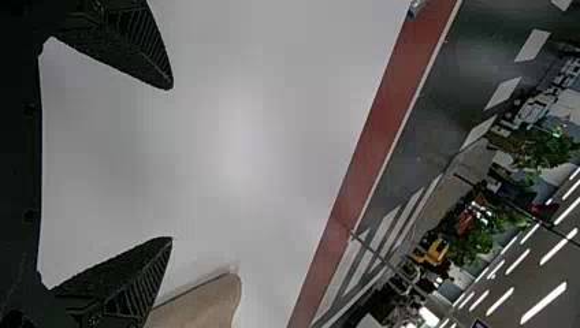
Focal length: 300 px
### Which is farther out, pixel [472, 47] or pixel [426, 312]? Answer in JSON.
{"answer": "pixel [426, 312]"}

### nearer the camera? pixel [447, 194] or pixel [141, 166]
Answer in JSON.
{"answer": "pixel [141, 166]"}

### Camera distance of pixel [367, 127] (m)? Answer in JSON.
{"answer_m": 2.47}

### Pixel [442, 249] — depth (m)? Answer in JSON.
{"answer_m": 7.94}

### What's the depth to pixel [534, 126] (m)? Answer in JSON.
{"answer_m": 8.10}

